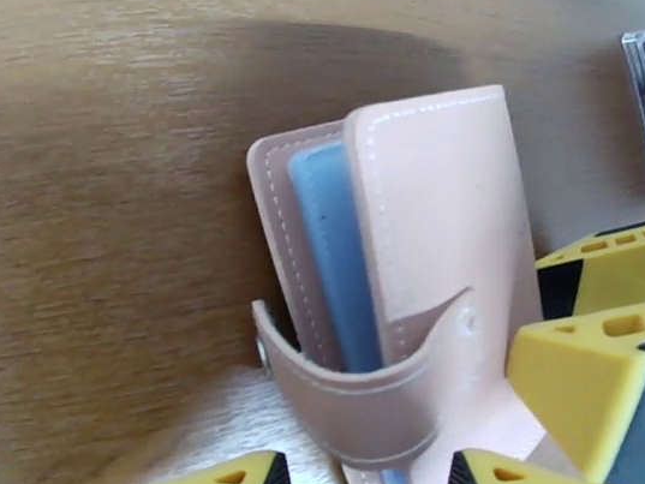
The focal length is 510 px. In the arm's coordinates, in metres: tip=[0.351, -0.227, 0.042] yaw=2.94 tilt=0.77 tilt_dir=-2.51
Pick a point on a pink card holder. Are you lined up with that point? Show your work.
Pink card holder: at (434, 163)
Spot straight below the gripper: (382, 458)
Offset right in the picture ≈ 0.011 m
Offset up in the picture ≈ 0.058 m
Picture right, in the arm's axes = (cos(yaw), sin(yaw)) = (cos(2.94), sin(2.94)) = (-0.980, 0.200)
Picture up, in the arm's axes = (-sin(yaw), cos(yaw)) = (-0.200, -0.980)
Move = offset right × picture right + offset up × picture up = 0.011 × (-0.980, 0.200) + 0.058 × (-0.200, -0.980) = (-0.022, -0.055) m
Target = tip + move = (0.351, -0.227) + (-0.022, -0.055) = (0.329, -0.282) m
Distance to move = √((-0.022)² + (-0.055)²) = 0.059 m
Lined up (within 0.02 m)? 0.059 ≥ 0.02, so no
